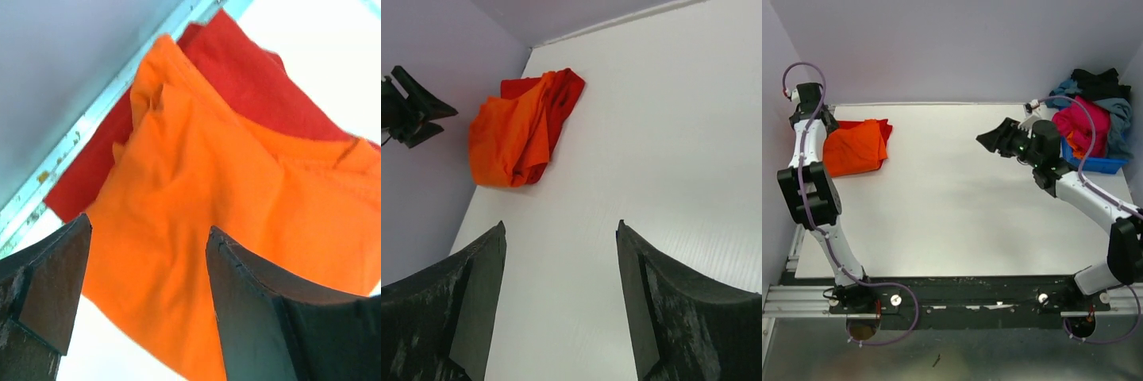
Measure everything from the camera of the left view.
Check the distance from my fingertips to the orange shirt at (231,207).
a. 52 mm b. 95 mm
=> b
